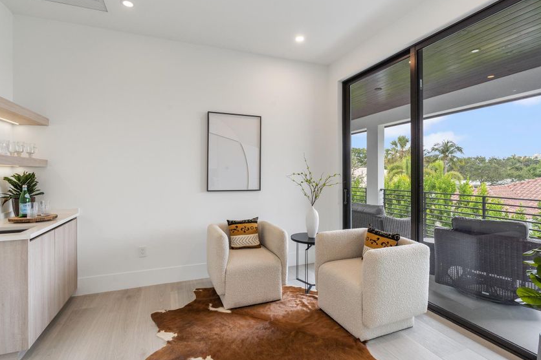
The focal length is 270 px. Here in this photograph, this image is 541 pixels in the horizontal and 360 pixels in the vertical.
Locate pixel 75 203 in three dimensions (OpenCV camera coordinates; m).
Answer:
(-2.11, 0.26, 2.84)

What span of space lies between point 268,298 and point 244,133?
2010 mm

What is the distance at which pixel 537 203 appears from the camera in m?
1.89

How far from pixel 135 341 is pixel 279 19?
325 centimetres

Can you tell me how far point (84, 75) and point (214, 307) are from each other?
9.28 feet

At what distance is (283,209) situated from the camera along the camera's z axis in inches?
149

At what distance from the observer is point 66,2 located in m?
2.44

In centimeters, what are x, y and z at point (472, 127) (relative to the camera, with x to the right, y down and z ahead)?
(170, -44, 227)

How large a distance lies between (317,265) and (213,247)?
40.9 inches

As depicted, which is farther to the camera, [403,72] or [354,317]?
[403,72]

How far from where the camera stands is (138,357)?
189 centimetres

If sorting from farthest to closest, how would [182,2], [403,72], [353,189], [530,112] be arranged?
[353,189], [403,72], [182,2], [530,112]

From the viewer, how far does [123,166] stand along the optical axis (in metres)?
3.02

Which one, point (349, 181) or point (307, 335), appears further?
point (349, 181)

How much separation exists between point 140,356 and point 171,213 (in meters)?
1.59

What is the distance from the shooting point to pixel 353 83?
3.68 m

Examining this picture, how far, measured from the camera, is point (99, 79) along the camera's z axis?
9.54 ft

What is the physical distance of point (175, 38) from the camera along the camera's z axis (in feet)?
10.3

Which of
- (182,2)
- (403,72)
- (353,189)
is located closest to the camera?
(182,2)

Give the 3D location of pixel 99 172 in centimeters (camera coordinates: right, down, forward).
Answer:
(-190, -9, 293)

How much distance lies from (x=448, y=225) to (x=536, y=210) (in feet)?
2.12

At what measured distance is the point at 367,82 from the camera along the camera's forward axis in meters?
3.47
